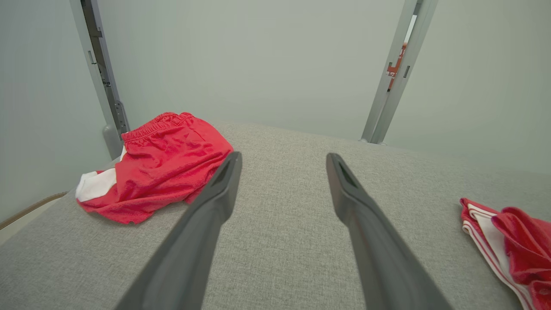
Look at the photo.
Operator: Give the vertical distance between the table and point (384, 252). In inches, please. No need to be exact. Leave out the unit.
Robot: 6
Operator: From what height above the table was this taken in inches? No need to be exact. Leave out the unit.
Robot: 8
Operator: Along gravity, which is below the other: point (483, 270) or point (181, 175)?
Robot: point (483, 270)
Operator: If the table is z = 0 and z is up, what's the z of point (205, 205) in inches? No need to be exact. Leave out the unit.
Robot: 6
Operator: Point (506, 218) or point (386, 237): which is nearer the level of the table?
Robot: point (506, 218)
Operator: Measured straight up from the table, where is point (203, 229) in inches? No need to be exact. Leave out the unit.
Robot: 6
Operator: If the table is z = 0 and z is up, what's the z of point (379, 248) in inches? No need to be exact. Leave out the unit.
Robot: 6
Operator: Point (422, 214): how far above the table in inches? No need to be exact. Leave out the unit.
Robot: 0
